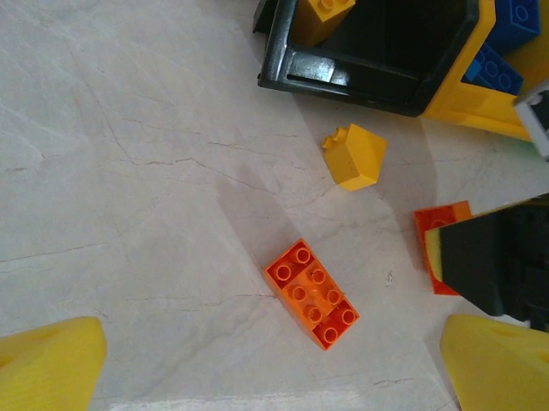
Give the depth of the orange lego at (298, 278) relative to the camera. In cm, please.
20.4
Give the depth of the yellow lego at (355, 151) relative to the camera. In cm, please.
21.4
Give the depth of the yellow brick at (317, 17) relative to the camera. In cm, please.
21.0
